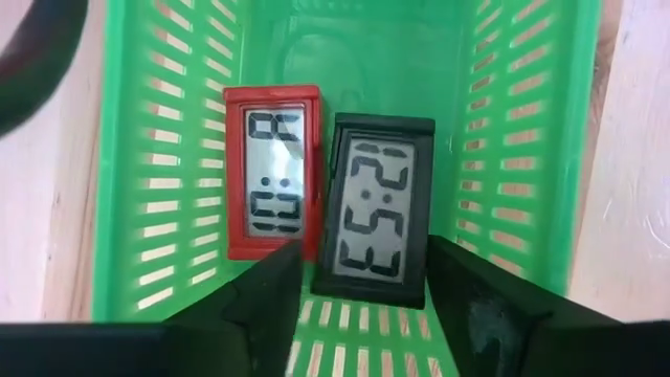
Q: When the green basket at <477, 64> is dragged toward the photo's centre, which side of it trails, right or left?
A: right
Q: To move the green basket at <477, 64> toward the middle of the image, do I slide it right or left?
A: left
